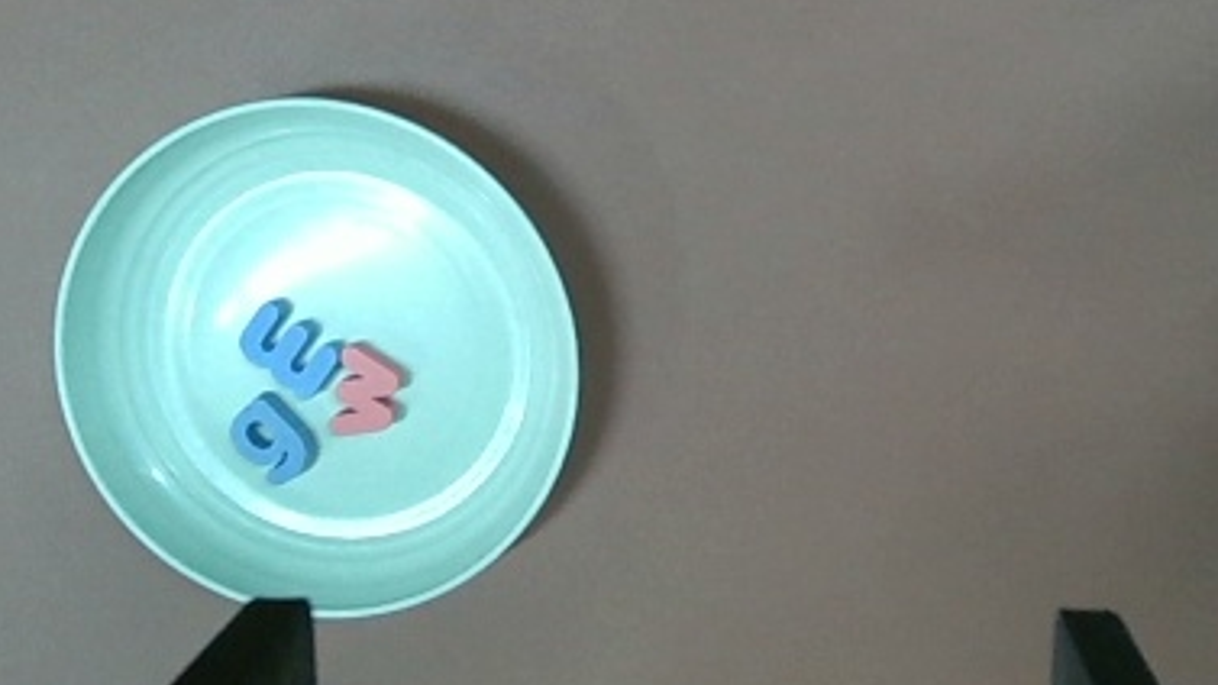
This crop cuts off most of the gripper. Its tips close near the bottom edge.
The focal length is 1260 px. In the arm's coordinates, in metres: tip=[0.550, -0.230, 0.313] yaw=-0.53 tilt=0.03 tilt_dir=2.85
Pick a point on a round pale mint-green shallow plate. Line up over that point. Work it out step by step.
Round pale mint-green shallow plate: at (337, 208)
Going straight down, the gripper lands at: (768, 279)
Offset right in the image: about -0.163 m
Offset up in the image: about 0.032 m
Image right, in the arm's axes = (cos(yaw), sin(yaw)) = (cos(-0.53), sin(-0.53)) = (0.863, -0.506)
Image up, in the arm's axes = (-sin(yaw), cos(yaw)) = (0.506, 0.863)
Move = offset right * image right + offset up * image up = -0.163 * (0.863, -0.506) + 0.032 * (0.506, 0.863) = (-0.124, 0.110) m
Goal = tip + move = (0.550, -0.230) + (-0.124, 0.110) = (0.426, -0.120) m
Distance to move = sqrt((-0.124)^2 + 0.110^2) = 0.166 m
Lined up already (within 0.02 m)? 0.166 >= 0.02, so no
